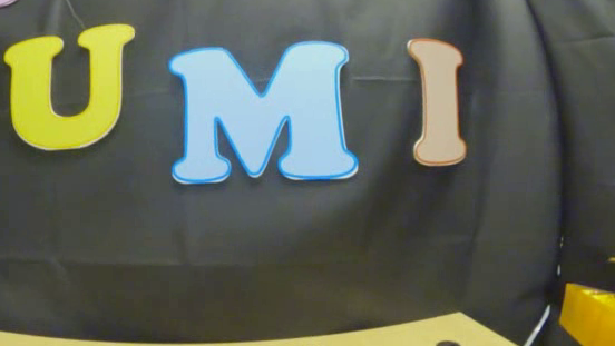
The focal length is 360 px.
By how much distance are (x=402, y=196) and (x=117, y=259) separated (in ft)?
1.690

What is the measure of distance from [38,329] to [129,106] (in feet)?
1.754

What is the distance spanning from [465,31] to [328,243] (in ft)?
1.840

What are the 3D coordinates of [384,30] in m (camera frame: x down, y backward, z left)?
(-0.294, -0.598, -0.154)

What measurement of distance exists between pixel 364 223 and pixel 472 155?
281 mm

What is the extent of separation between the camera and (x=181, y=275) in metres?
0.553

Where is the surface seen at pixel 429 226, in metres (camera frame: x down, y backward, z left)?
(0.108, -0.655, -0.239)

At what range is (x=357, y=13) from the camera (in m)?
0.588

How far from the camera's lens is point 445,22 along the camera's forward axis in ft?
2.054

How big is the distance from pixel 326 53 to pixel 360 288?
1.556 ft

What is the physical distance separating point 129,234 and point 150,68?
322mm

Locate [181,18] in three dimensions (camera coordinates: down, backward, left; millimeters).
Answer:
(-306, -529, 195)

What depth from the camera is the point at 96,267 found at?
520 millimetres

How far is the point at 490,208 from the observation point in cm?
68.5

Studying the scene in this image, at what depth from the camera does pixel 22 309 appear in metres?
0.479

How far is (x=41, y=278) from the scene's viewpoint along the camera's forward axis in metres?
0.493

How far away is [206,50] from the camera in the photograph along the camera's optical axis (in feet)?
1.773

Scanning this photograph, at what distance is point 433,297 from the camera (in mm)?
666

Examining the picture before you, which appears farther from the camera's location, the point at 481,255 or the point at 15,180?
the point at 481,255
